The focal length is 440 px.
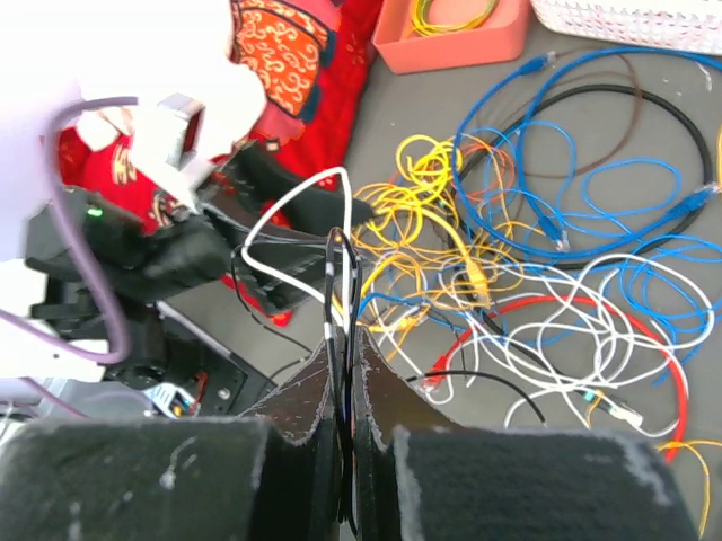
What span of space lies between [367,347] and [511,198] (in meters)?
0.417

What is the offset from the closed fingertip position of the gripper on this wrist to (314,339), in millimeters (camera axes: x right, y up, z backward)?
(-55, -63, -409)

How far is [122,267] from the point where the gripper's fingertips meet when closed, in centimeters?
25.5

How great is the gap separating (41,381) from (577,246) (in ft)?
2.882

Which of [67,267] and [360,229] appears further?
[360,229]

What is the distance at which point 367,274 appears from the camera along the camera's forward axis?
546 mm

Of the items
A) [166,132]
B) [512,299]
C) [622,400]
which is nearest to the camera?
[166,132]

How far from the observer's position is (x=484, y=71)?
1.816 feet

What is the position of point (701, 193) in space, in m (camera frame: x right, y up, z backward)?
(0.305, 0.073, -0.391)

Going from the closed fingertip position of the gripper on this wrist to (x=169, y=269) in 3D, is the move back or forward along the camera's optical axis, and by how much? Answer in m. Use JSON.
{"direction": "forward", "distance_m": 0.190}

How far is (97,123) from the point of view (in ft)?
1.986

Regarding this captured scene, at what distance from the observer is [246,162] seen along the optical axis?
358 mm

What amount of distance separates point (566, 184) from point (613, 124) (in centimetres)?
8.0

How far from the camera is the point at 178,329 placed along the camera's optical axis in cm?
66.2

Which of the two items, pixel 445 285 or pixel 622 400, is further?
pixel 445 285

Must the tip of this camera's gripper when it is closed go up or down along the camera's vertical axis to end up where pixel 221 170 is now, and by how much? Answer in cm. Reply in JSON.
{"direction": "up", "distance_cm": 9.8}

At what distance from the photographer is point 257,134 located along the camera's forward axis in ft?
1.822

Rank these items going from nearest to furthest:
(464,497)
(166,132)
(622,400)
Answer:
(464,497)
(166,132)
(622,400)

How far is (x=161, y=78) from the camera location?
518mm

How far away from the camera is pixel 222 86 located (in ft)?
1.767

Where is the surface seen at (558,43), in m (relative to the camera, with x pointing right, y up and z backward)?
(0.234, 0.273, -0.517)

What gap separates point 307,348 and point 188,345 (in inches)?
6.70

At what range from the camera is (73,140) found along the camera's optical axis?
2.215ft

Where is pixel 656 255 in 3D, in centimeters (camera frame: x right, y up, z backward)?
(27.3, 1.8, -40.5)

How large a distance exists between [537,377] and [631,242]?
0.157 meters

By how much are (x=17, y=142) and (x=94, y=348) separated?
0.434m

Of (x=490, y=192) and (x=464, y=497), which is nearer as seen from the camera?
(x=464, y=497)
